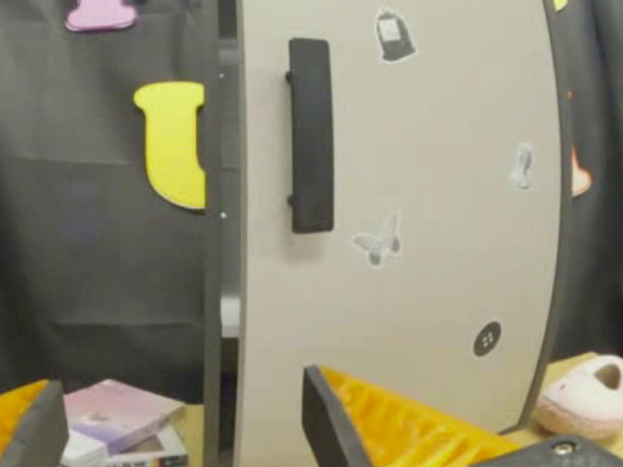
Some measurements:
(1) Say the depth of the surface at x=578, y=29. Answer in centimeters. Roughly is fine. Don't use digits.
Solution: one hundred twenty-six centimetres
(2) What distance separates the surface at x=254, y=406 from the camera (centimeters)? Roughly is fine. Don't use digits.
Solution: forty-eight centimetres
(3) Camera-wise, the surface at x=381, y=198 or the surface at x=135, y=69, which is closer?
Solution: the surface at x=381, y=198
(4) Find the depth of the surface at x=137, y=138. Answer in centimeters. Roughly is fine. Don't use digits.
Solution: one hundred ten centimetres
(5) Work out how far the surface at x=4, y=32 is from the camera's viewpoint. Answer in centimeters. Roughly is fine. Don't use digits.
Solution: one hundred four centimetres
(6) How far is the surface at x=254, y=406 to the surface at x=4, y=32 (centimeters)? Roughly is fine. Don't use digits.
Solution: one hundred twenty centimetres
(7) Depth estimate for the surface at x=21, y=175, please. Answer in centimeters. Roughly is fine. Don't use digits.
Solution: one hundred five centimetres
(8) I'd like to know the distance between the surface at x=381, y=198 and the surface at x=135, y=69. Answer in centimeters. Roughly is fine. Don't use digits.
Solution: eighty-nine centimetres
